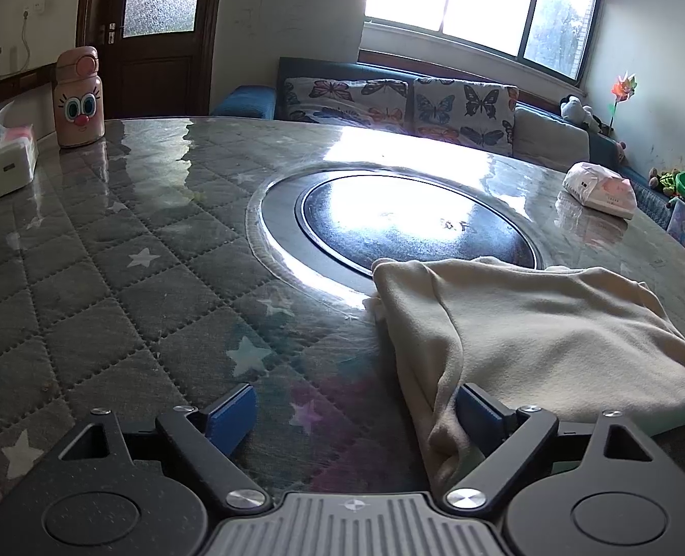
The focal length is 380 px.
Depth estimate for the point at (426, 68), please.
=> about 2147 mm
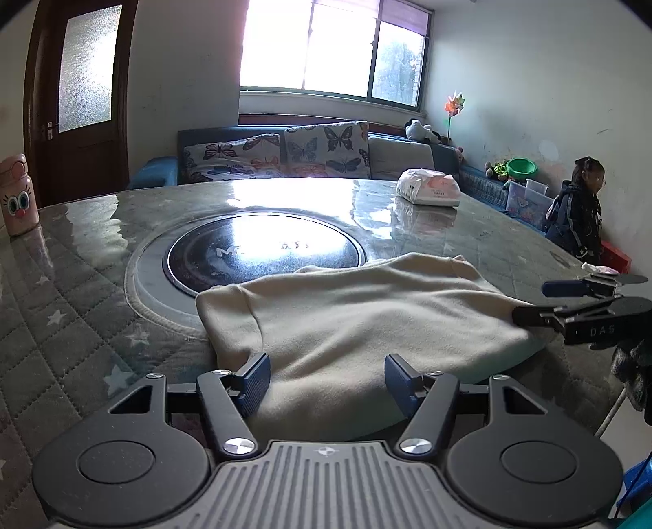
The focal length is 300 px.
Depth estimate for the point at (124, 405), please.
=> about 71 mm
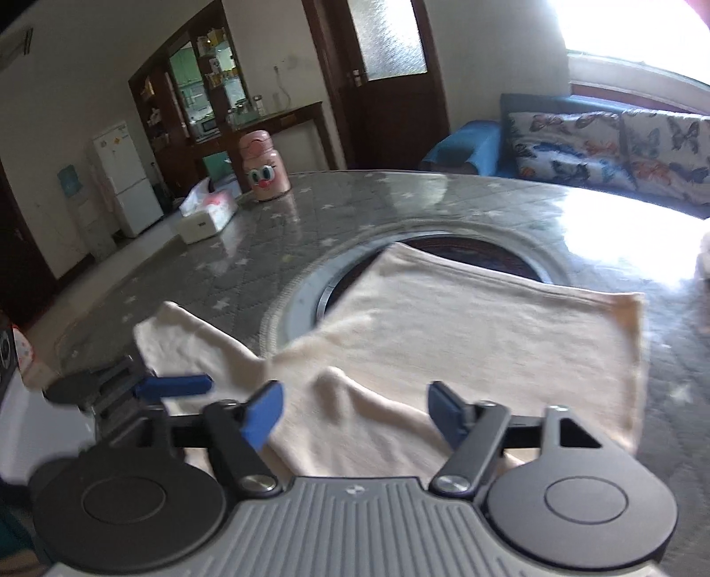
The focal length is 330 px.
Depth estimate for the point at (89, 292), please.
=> about 2504 mm
